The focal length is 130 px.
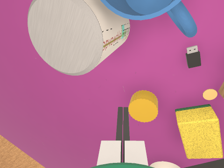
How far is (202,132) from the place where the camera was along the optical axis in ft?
0.654

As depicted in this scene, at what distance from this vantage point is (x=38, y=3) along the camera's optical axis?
0.099 meters

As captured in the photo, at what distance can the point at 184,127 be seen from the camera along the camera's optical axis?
8.09 inches

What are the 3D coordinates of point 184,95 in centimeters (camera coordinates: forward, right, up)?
(22.1, 13.1, -2.0)

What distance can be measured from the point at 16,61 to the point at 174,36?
0.322 metres

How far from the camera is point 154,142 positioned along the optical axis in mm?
298

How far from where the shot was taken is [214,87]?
19.9cm

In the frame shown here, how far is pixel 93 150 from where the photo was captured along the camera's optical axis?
38.3cm

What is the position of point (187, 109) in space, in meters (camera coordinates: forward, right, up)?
(0.224, 0.138, -0.047)

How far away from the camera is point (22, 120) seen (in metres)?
0.414

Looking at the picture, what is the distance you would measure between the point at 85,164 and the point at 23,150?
0.246m

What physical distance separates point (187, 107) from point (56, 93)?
0.925 feet

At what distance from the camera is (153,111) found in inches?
8.76

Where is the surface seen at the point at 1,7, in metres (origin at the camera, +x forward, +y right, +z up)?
(0.254, -0.195, 0.136)

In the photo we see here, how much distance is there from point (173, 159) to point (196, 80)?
21.8 cm

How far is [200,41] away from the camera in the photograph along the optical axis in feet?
0.579
